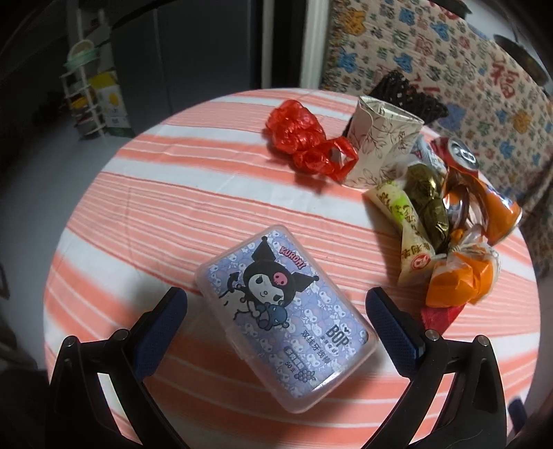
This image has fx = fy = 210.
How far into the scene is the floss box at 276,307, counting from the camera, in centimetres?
10.2 centimetres from the camera.
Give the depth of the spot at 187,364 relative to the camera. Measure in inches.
It's 4.5 inches away.
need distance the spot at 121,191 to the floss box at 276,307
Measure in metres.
Roughly 0.213 metres in a straight line.
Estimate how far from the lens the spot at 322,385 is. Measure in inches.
Roughly 3.1 inches.
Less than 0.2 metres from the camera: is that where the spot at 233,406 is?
yes
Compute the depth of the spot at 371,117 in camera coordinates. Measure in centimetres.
Around 15.0 centimetres.
